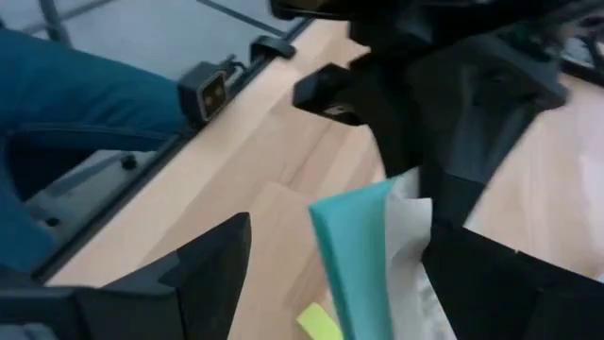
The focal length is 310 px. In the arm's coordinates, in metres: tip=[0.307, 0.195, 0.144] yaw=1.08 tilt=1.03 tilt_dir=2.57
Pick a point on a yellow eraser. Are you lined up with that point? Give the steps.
Yellow eraser: pixel (315, 321)
Spot straight below the gripper: (331, 225)
Error right in the picture ≈ 0.019 m (measured parallel to the ground, though from here the point appears left of the landing spot)
Error up in the picture ≈ 0.000 m
Picture right, in the arm's axes = (cos(yaw), sin(yaw)) = (cos(1.08), sin(1.08)) = (0.471, 0.882)
Picture up, in the arm's axes = (-sin(yaw), cos(yaw)) = (-0.882, 0.471)
Move = error right × picture right + error up × picture up = 0.019 × (0.471, 0.882) + 0.000 × (-0.882, 0.471) = (0.009, 0.017) m
New position = tip + move = (0.307, 0.195) + (0.009, 0.017) = (0.316, 0.212) m
Distance to move = √(0.009² + 0.017²) = 0.019 m
Lined up (within 0.02 m)? 0.019 < 0.02, so yes
